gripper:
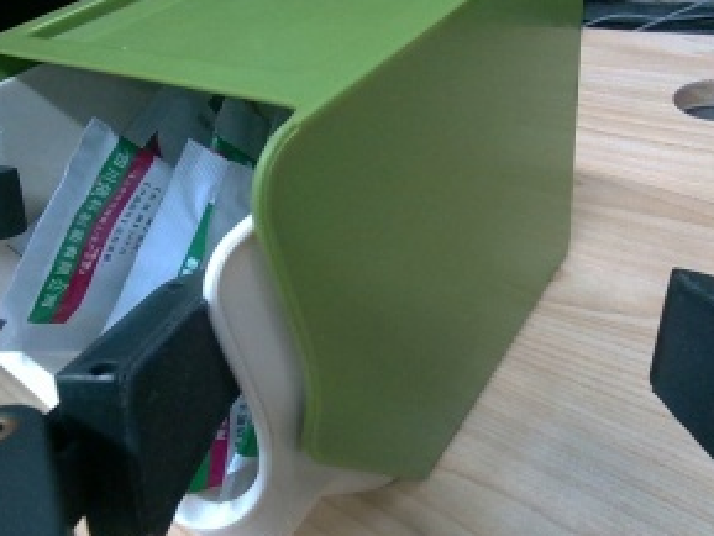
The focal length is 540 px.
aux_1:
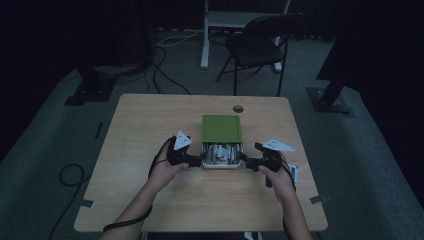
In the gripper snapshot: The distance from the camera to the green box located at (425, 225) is 12 cm.
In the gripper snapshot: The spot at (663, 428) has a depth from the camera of 16 cm.
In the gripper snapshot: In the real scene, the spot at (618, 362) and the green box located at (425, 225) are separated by 11 cm, point to point.
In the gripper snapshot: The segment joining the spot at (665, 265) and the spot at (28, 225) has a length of 23 cm.
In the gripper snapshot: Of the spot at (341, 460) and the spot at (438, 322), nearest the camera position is the spot at (341, 460).
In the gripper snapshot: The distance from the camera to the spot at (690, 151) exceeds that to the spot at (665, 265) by 5 cm.
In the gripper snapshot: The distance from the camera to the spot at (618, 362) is 18 cm.
